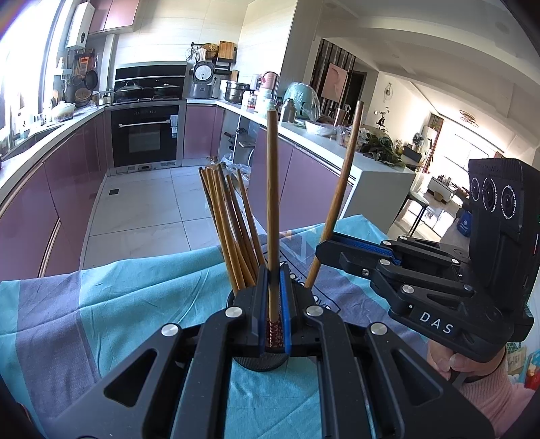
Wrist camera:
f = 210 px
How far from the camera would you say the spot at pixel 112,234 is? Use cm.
~115.0 centimetres

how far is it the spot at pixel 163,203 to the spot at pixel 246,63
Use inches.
~68.8 inches

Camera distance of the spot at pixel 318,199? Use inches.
~35.4 inches

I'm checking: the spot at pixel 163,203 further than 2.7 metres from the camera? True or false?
False

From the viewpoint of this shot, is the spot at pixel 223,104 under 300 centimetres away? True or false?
True

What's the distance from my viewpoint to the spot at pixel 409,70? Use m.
~2.475 metres

